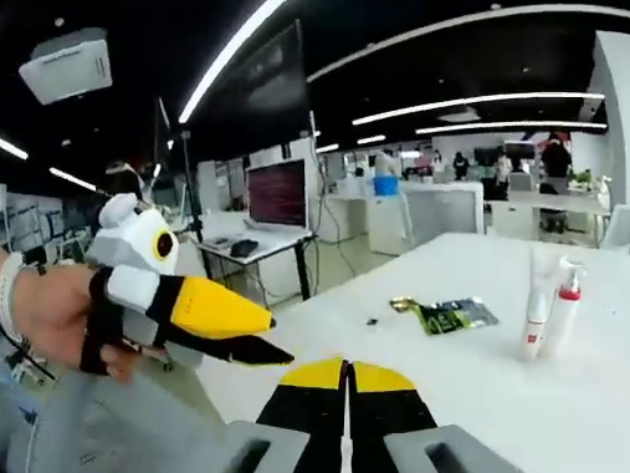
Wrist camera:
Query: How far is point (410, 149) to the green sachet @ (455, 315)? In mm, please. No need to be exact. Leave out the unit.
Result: 5656
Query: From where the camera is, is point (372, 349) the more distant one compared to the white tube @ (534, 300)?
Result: yes
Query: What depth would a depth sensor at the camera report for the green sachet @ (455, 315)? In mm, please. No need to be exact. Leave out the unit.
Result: 463
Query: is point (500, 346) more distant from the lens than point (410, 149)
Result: no
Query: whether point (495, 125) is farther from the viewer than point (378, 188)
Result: yes
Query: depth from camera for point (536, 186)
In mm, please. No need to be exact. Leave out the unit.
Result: 2879
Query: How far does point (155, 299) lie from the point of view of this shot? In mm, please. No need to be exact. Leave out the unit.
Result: 124
